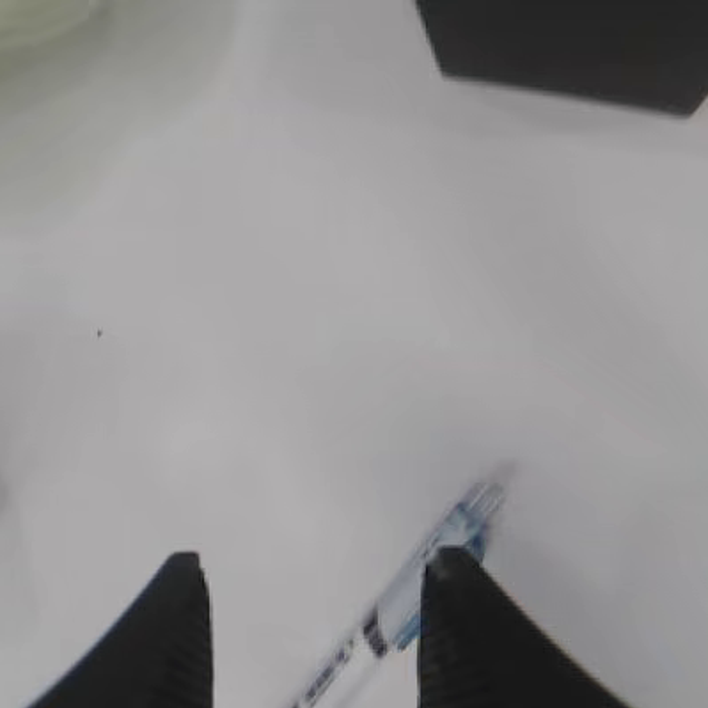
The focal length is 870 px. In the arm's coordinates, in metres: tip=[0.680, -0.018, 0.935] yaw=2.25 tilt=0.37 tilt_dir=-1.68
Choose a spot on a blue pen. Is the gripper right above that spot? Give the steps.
Blue pen: at (369, 646)
Spot straight below the gripper: (429, 398)
Error right in the image ~ -0.016 m
Error up in the image ~ -0.073 m
Image right, in the arm's axes = (cos(yaw), sin(yaw)) = (cos(2.25), sin(2.25)) = (-0.628, 0.778)
Image up, in the arm's axes = (-sin(yaw), cos(yaw)) = (-0.778, -0.628)
Move = error right * image right + error up * image up = -0.016 * (-0.628, 0.778) + (-0.073) * (-0.778, -0.628) = (0.067, 0.033) m
Target = tip + move = (0.680, -0.018) + (0.067, 0.033) = (0.747, 0.015) m
Distance to move = sqrt(0.067**2 + 0.033**2) = 0.075 m
Lined up (within 0.02 m)? 0.075 >= 0.02, so no
